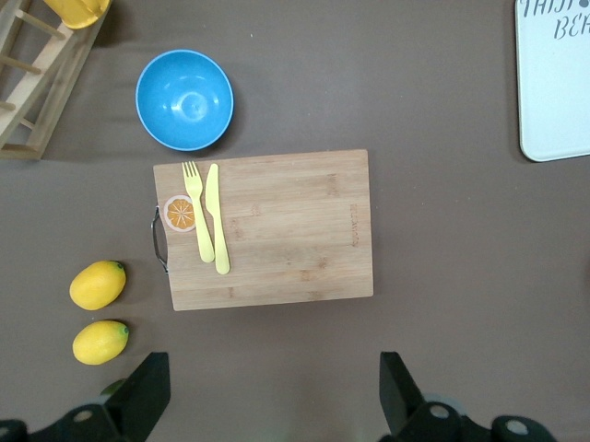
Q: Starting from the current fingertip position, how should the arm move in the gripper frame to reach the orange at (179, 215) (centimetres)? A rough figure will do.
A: left: 17; up: 4; forward: 39
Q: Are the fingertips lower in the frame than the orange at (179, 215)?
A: yes
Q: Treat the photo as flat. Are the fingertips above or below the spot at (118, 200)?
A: below
